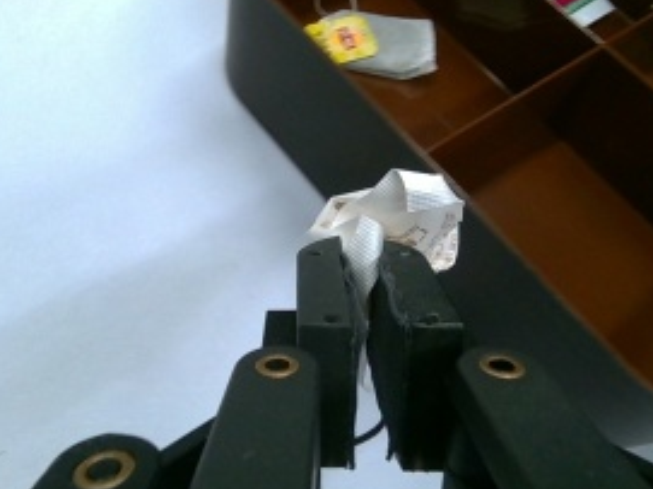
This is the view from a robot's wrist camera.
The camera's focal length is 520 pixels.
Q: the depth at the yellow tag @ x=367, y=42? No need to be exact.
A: 0.26 m
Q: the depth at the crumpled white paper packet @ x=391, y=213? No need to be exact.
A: 0.10 m
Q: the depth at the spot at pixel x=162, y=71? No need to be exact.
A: 0.24 m
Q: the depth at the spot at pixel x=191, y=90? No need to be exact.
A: 0.24 m
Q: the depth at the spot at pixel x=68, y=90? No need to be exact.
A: 0.22 m
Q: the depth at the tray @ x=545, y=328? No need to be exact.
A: 0.16 m
